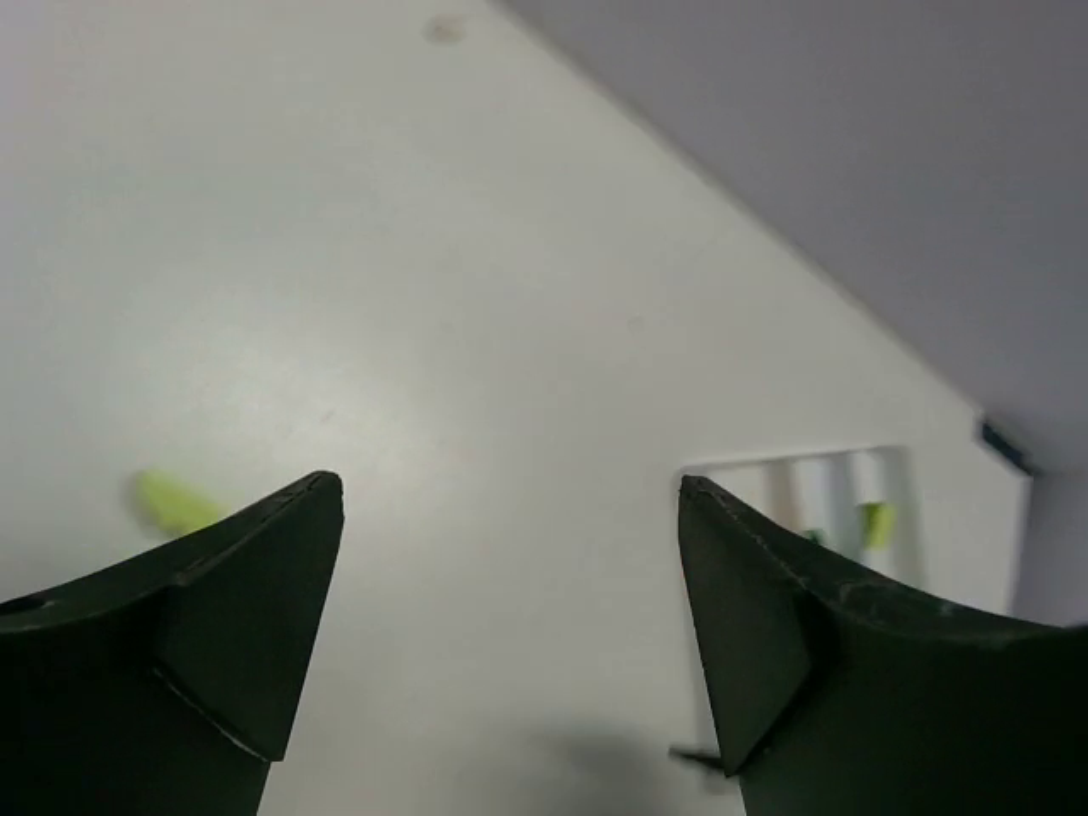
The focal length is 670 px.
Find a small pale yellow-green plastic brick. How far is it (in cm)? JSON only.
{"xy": [878, 514], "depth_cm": 64.3}
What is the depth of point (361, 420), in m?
0.43
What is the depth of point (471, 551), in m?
0.46
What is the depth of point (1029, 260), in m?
0.56
